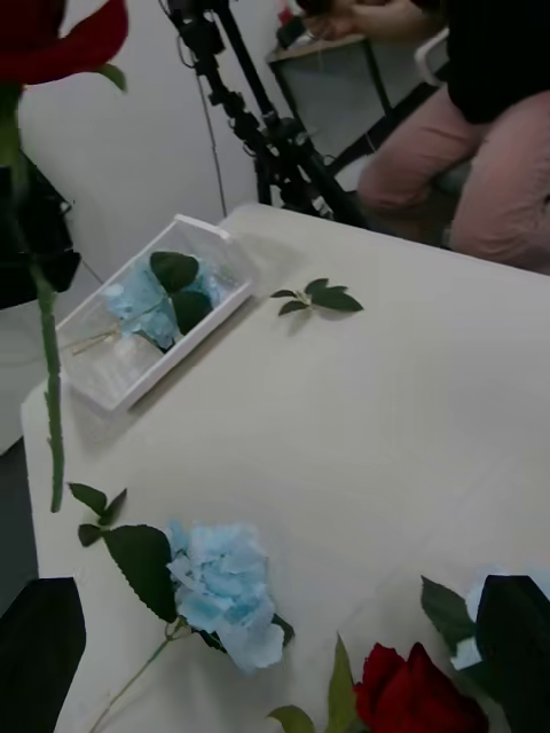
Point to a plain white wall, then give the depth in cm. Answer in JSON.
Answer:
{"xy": [149, 149], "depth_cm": 217.2}

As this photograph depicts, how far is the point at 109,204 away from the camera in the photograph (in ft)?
7.141

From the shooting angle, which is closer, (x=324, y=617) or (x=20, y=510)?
(x=324, y=617)

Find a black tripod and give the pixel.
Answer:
(245, 97)

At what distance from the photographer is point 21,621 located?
81mm

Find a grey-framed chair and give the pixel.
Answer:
[431, 57]

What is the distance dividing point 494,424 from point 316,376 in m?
0.231

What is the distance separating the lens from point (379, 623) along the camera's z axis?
0.375 meters

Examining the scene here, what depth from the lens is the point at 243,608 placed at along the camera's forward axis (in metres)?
0.376

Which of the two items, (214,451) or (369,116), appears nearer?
(214,451)

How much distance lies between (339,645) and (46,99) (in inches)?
89.93

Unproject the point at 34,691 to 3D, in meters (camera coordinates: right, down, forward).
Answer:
(-0.043, 0.059, 0.081)

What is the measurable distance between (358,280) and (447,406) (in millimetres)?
282

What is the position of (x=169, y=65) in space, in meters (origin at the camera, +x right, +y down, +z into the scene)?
(-0.463, -1.402, 2.065)

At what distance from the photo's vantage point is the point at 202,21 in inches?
33.64

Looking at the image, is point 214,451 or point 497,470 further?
point 214,451

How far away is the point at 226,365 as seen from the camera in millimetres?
719

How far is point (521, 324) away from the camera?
48.9cm

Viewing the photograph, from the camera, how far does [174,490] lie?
0.598 metres

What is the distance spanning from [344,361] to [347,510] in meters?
0.207
